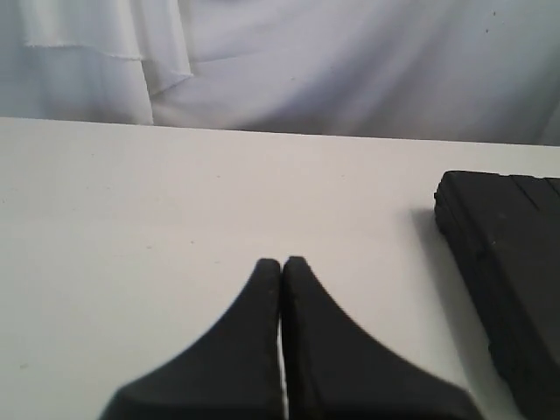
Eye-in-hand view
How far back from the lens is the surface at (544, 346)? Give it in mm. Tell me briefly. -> The surface at (544, 346) appears at a camera distance of 279 millimetres.
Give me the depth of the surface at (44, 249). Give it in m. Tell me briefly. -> Measured from the camera, the surface at (44, 249) is 0.433 metres away.
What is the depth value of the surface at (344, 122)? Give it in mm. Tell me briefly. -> Looking through the camera, the surface at (344, 122) is about 900 millimetres away.
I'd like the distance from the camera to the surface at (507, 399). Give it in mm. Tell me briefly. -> The surface at (507, 399) sits 312 millimetres from the camera.
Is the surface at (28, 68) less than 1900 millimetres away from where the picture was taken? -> Yes.
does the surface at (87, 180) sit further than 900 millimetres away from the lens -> No.
